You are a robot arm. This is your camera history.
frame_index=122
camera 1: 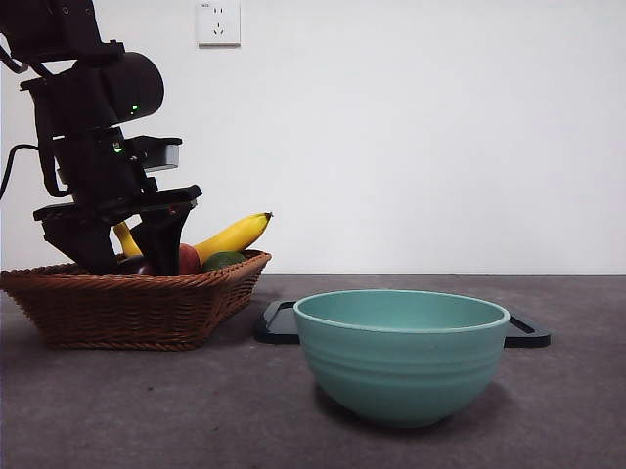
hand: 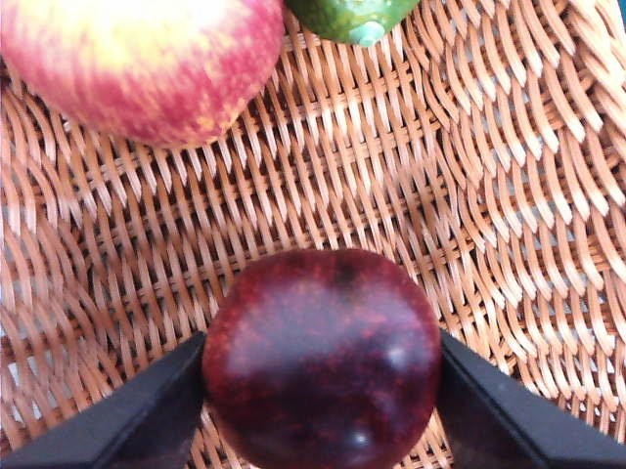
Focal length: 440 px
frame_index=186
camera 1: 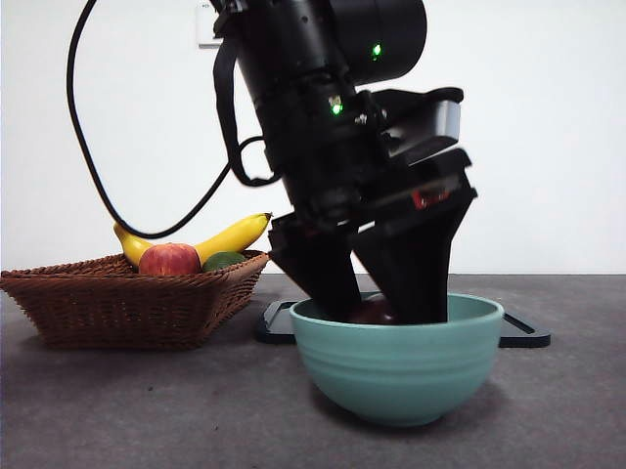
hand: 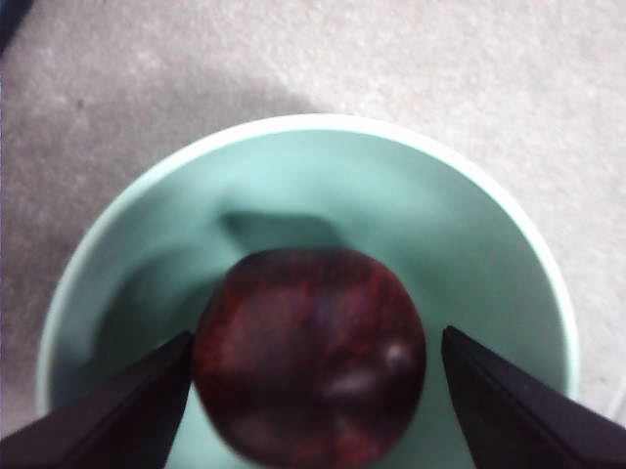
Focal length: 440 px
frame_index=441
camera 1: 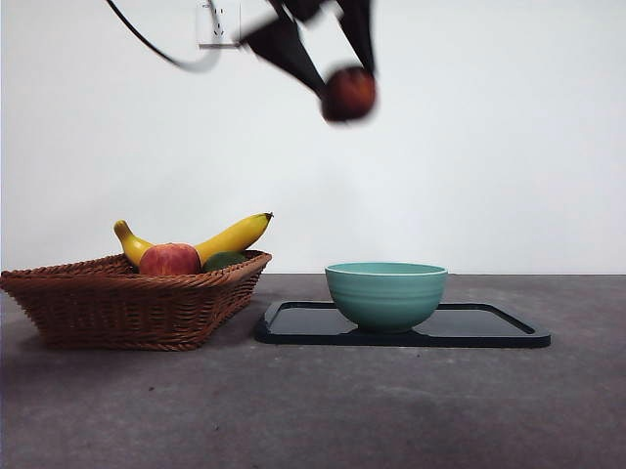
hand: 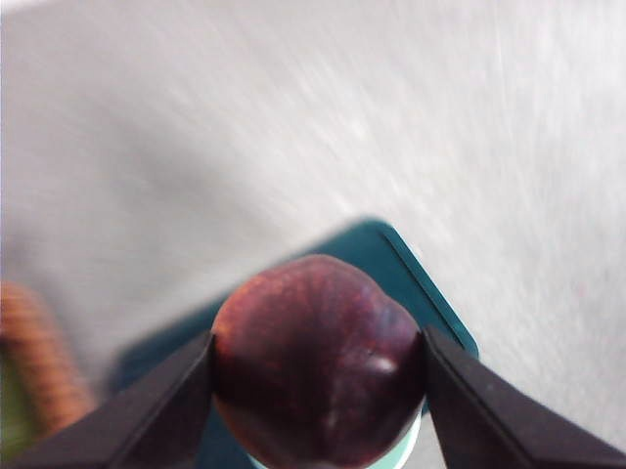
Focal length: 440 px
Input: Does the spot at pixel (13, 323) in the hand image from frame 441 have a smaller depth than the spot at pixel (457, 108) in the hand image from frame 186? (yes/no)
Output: no
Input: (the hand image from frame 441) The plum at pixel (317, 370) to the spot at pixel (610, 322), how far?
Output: about 0.428 m
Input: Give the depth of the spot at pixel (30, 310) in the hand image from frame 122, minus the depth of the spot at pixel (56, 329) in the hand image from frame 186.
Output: 0.036 m
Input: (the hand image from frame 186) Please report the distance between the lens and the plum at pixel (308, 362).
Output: about 0.094 m
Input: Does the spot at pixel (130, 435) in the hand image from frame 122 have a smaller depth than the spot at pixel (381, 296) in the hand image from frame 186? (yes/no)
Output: yes
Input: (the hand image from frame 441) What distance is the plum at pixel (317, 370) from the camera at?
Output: about 0.102 m
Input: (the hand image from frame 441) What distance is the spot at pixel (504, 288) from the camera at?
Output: about 0.416 m
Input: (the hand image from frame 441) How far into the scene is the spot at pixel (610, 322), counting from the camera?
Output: about 0.424 m
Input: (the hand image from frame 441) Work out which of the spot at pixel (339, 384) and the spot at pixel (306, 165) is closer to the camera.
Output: the spot at pixel (339, 384)
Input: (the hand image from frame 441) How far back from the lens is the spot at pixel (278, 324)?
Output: about 0.107 m
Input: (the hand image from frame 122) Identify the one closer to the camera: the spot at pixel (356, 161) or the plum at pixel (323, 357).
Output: the plum at pixel (323, 357)
